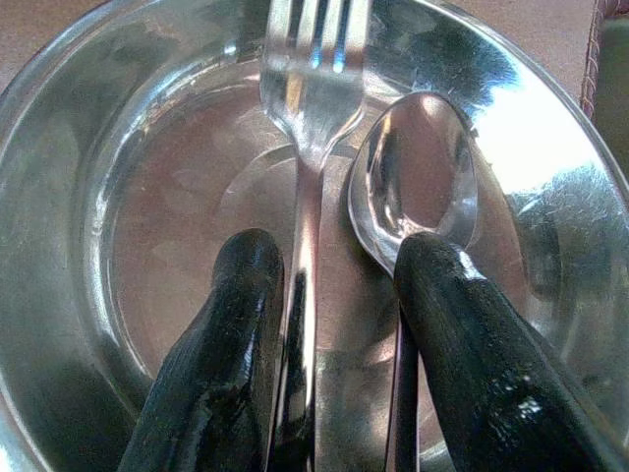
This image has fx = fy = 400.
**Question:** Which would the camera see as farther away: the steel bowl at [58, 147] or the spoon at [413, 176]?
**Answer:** the spoon

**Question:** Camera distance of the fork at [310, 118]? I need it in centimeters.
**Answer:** about 11.2 cm

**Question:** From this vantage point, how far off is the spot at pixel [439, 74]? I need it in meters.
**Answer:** about 0.139 m

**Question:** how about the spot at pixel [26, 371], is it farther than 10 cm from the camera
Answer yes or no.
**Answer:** no

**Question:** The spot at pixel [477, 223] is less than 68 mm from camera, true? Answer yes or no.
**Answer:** no

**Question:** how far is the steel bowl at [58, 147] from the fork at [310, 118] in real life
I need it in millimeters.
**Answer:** about 65 mm

